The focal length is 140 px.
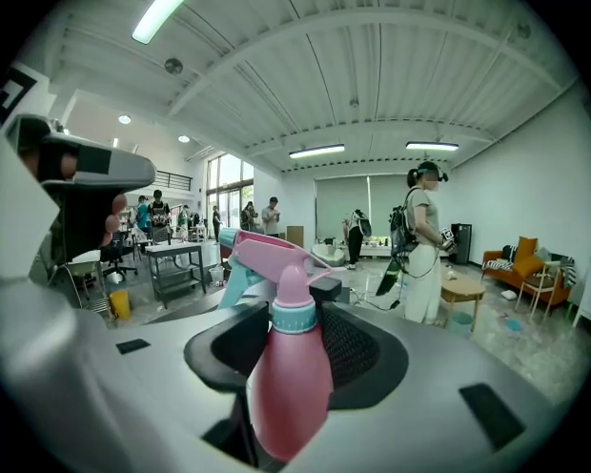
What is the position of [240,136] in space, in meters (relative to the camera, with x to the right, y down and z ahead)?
(-1.163, -2.106, 2.556)

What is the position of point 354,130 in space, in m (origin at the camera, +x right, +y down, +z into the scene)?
(1.093, -1.969, 2.182)

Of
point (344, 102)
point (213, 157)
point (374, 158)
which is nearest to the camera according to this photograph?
point (344, 102)

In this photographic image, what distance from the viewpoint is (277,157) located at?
146.78 inches

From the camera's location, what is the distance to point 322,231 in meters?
4.793

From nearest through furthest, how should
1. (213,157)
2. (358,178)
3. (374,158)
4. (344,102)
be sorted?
(344,102) < (374,158) < (358,178) < (213,157)

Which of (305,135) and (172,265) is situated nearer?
(172,265)

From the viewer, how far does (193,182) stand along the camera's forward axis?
6105 millimetres

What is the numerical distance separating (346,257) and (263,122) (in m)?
3.888

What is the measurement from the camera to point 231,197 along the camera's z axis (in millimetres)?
5558

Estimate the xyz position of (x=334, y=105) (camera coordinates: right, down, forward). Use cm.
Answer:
(61.2, -206.3, 173.7)

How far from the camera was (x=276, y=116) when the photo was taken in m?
2.031

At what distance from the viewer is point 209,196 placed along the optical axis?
5947 mm

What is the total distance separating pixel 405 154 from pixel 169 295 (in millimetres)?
5998

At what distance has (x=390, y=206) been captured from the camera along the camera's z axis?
392.0 centimetres

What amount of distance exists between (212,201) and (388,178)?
702.8 cm

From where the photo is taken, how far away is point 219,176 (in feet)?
18.279

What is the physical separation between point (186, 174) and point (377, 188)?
333.07 inches

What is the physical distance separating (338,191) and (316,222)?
126.3cm

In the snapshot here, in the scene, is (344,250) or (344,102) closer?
(344,102)

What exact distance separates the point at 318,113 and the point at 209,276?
3.465 meters

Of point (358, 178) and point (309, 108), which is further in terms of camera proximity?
point (358, 178)

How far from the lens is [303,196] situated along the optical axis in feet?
15.549
